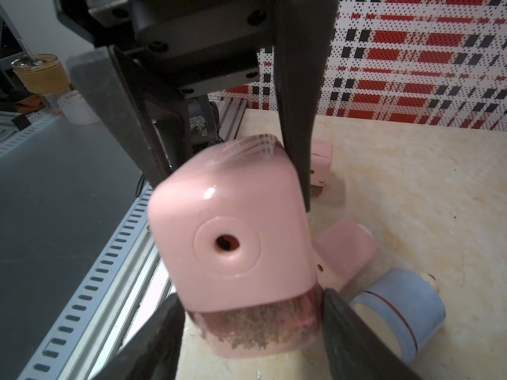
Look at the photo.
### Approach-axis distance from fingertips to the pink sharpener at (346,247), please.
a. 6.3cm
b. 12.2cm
b

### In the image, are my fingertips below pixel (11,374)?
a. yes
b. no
b

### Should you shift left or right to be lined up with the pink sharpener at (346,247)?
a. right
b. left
a

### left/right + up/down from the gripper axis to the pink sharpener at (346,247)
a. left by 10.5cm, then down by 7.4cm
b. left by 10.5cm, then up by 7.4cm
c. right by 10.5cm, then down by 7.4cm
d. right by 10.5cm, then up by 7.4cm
c

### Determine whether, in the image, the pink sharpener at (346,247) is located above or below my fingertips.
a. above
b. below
a

